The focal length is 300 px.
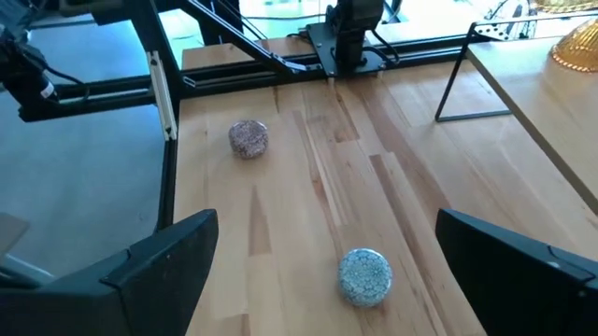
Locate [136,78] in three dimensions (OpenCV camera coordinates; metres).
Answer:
(-0.346, -0.183, 0.615)

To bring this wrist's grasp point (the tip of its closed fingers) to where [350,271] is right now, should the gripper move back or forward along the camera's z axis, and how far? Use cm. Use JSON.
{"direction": "forward", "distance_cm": 24.4}

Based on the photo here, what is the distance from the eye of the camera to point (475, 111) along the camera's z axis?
0.57m

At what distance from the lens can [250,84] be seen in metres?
0.62

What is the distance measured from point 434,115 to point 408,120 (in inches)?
2.11

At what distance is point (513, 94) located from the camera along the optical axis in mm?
379

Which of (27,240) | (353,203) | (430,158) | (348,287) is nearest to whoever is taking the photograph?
(348,287)

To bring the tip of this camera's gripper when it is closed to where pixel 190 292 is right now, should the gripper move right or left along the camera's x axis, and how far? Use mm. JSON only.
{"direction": "left", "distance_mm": 43}

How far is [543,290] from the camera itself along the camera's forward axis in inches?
2.58

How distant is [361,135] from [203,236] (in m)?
0.47

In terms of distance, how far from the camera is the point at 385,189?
1.544ft

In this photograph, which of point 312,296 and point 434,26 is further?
point 434,26

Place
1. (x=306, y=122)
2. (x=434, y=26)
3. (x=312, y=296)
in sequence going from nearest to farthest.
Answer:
(x=312, y=296), (x=306, y=122), (x=434, y=26)

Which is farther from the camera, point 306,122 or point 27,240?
point 27,240

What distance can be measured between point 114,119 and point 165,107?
5.078 ft

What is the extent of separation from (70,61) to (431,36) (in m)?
2.49

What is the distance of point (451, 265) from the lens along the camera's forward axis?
0.10m

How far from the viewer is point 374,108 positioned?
0.58 metres

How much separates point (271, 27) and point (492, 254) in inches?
113.71

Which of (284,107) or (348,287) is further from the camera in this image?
(284,107)

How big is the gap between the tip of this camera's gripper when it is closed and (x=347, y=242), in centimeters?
32.4

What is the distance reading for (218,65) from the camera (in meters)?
0.64

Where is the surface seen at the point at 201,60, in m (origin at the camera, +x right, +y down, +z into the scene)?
(-0.235, -0.243, 0.680)

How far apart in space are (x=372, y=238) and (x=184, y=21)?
2.62 metres

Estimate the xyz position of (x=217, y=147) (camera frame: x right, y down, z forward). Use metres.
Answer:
(-0.154, -0.036, 0.530)

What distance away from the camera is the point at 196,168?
19.75 inches

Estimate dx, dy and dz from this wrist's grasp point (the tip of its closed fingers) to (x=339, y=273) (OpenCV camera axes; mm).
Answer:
(30, 106, 247)
